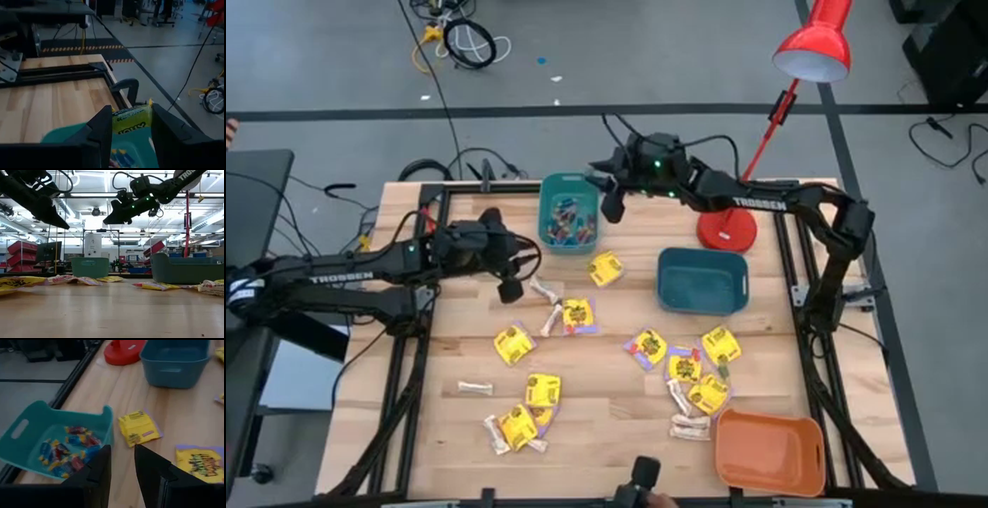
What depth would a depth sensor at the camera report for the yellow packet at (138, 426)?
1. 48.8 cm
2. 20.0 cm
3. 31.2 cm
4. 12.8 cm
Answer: 3.
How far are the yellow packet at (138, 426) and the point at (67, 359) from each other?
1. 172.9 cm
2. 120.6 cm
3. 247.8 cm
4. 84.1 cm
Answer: 3.
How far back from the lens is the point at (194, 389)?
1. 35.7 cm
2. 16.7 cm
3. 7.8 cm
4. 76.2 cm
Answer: 1.
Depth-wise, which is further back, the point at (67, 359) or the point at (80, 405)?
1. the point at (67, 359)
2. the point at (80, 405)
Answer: 1.
